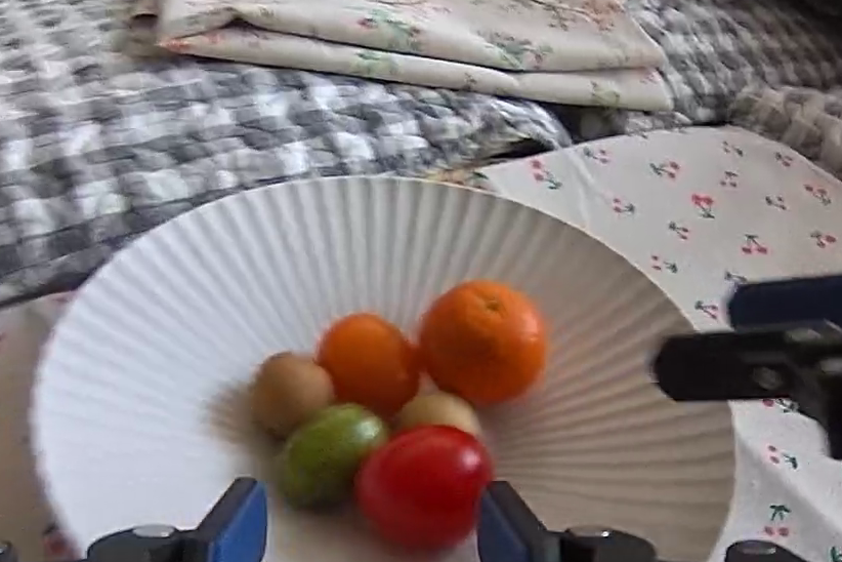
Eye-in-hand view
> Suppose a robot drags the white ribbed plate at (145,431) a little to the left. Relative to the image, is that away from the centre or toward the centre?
away from the centre
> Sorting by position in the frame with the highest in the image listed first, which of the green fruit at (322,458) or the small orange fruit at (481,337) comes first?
the small orange fruit
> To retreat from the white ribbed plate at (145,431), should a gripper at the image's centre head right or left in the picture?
right
